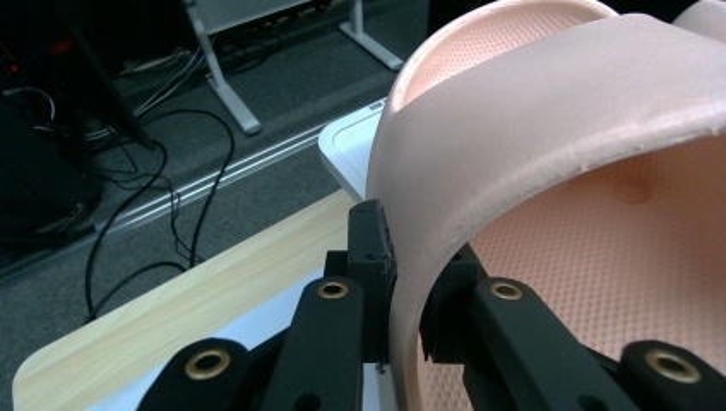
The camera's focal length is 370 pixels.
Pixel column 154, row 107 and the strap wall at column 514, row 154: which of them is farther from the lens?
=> Pixel column 154, row 107.
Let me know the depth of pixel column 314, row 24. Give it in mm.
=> 2028 millimeters.
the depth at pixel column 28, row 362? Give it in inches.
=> 14.1 inches.
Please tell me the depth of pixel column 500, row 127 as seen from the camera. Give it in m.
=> 0.075 meters.
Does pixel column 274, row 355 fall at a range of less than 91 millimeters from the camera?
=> Yes.
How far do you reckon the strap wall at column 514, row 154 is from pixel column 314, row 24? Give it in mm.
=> 2212 millimeters.
